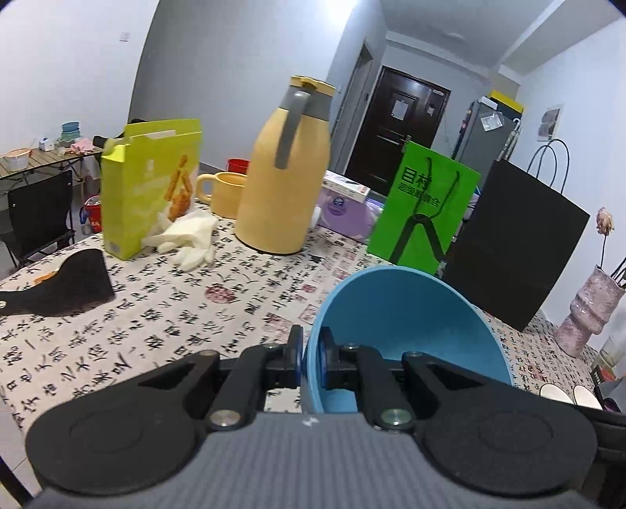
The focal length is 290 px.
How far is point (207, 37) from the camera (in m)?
2.595
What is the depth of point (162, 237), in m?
0.435
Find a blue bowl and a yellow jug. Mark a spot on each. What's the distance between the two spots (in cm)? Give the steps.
Blue bowl: pixel (407, 325), depth ≈ 20.4 cm
Yellow jug: pixel (283, 172), depth ≈ 47.4 cm
Gap across the image ≈ 22.8 cm
Depth gap = 47.4 - 20.4 = 27.0 cm
Distance = √(gap across the image² + depth gap²) = √(22.8² + 27.0²) = 35.3 cm
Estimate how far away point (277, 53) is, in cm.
250.3
